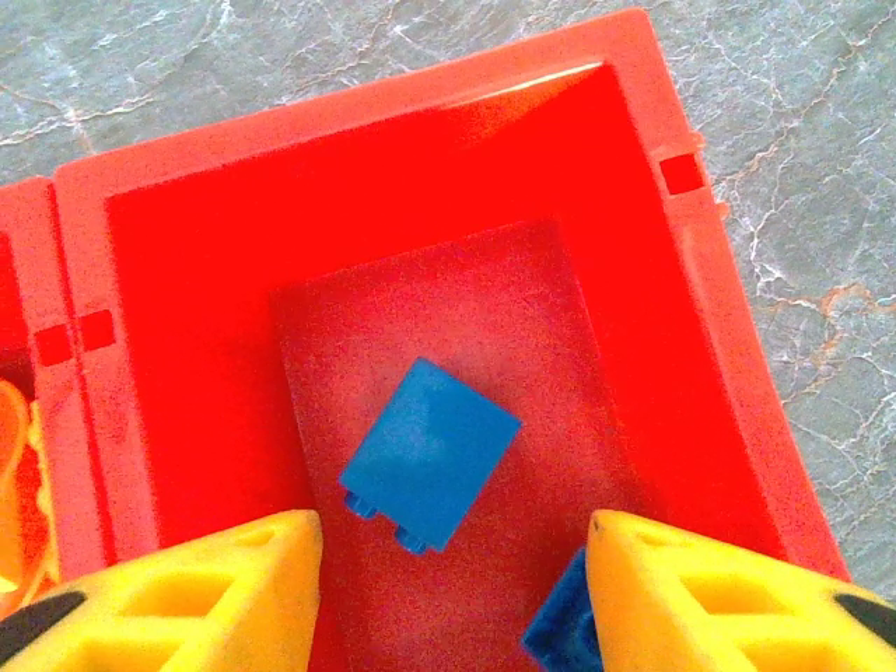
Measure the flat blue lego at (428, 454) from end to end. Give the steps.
Real size: about 3.8 cm
Edge pixels: (387, 517), (473, 389)
Apparent size = sqrt((473 - 387)^2 + (517 - 389)^2) = 154 px
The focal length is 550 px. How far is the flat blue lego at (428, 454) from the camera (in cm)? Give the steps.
Distance = focal length * real size / apparent size = 550 * 3.8 / 154 = 13.6 cm
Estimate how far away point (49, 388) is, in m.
0.10
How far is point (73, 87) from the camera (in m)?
0.20
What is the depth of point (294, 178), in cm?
11.3
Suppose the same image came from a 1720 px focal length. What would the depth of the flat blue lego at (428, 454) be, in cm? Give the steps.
Distance = focal length * real size / apparent size = 1720 * 3.8 / 154 = 42.4 cm
